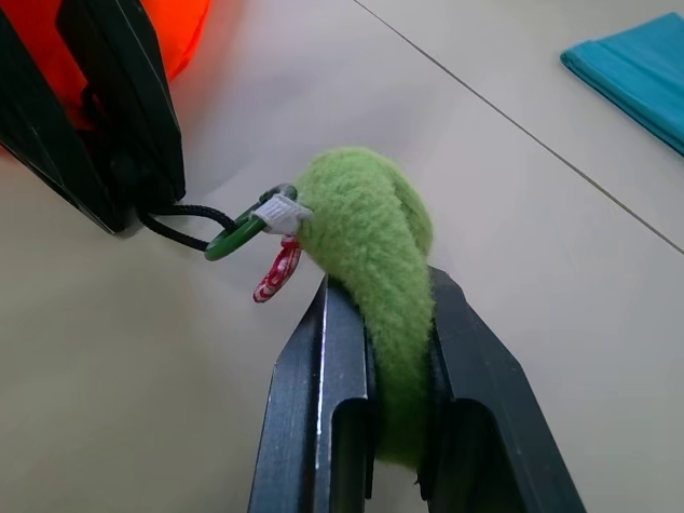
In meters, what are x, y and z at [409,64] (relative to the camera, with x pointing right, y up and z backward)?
(0.034, 0.098, -0.216)

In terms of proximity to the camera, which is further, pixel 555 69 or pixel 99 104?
pixel 555 69

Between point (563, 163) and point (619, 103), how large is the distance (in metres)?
0.080

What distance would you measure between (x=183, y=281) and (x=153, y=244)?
0.050ft

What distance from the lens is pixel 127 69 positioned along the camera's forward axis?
100mm

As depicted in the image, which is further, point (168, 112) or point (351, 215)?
point (168, 112)

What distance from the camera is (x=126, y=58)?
0.100m

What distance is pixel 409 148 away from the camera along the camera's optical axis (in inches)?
6.97

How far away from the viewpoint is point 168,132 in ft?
0.371

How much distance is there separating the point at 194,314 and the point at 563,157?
182 millimetres

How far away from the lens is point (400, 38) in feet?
0.748

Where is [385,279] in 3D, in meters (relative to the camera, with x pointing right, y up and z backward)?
(0.007, -0.004, -0.068)

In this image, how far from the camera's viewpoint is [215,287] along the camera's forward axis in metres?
0.122

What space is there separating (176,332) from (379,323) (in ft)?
0.227

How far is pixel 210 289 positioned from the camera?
4.78 inches

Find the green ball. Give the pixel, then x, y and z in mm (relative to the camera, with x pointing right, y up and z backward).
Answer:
[368, 230], at (4, 4, -72)

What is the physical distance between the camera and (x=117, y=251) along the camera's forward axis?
0.400 ft

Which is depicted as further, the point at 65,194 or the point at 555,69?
the point at 555,69
